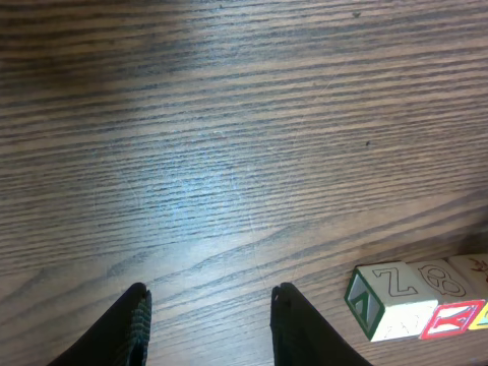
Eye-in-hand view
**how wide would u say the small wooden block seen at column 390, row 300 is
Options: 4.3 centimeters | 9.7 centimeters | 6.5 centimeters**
4.3 centimeters

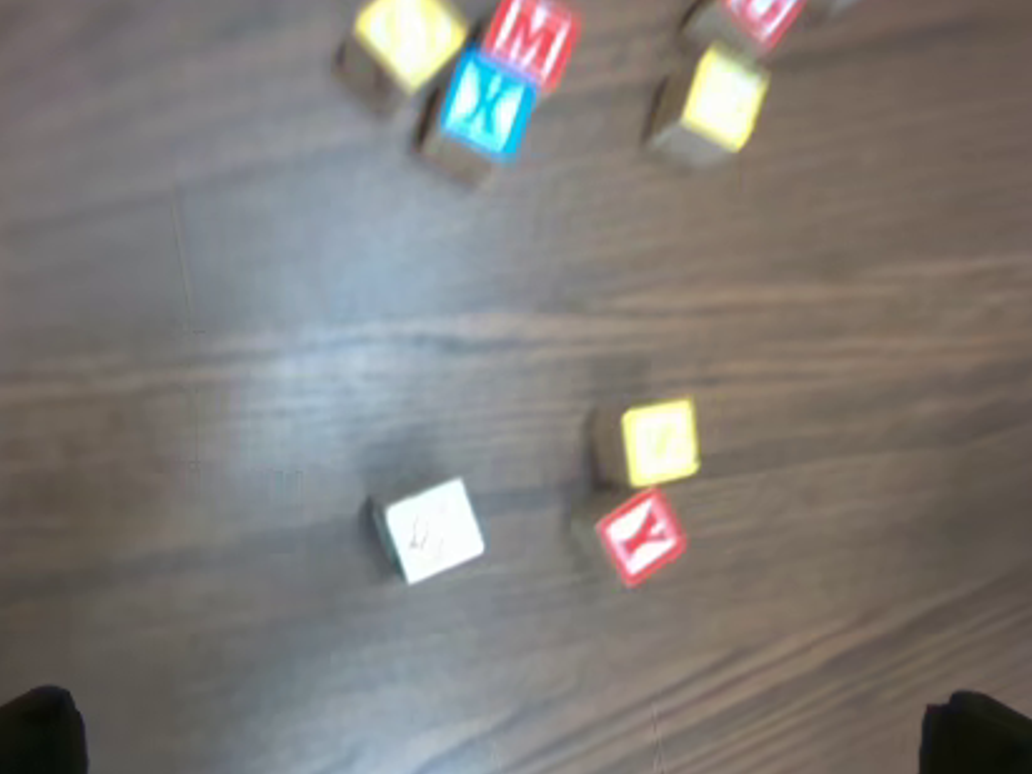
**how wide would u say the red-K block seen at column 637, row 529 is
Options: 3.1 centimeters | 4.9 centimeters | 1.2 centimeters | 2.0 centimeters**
3.1 centimeters

